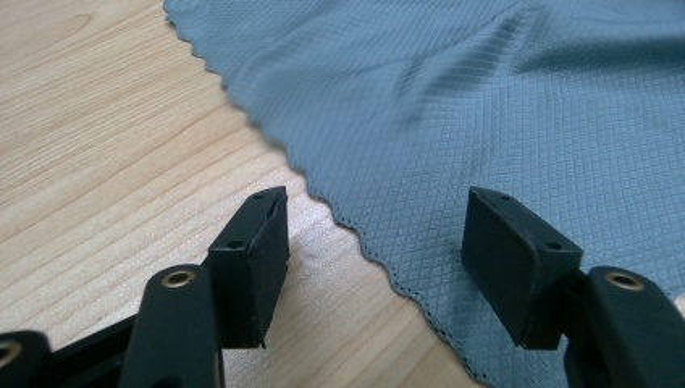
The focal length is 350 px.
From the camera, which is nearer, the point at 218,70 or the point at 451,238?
the point at 451,238

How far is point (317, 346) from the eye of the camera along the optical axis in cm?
9.5

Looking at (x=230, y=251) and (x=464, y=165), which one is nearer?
(x=230, y=251)

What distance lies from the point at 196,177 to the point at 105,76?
0.237 feet

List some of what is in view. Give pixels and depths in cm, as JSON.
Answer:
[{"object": "tabletop", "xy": [97, 146], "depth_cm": 13.0}, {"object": "cloth", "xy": [451, 122], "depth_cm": 13.5}]

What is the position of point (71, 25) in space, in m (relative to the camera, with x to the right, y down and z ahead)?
(-0.131, -0.082, 0.168)

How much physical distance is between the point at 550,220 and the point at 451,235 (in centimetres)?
3.3

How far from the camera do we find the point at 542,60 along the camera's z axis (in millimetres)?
149

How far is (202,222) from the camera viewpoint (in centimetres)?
11.4

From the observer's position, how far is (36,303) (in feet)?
0.331

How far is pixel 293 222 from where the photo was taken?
4.49 inches

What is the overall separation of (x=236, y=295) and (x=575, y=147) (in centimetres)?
12.8

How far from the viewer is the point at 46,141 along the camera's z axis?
5.18 inches

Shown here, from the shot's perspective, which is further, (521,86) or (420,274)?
(521,86)

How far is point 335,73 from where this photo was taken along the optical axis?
15.0cm

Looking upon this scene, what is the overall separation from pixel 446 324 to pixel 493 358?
0.014 metres

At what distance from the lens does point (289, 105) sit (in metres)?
0.140

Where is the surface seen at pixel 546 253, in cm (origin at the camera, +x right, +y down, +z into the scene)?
(3.8, 1.1, 6.4)
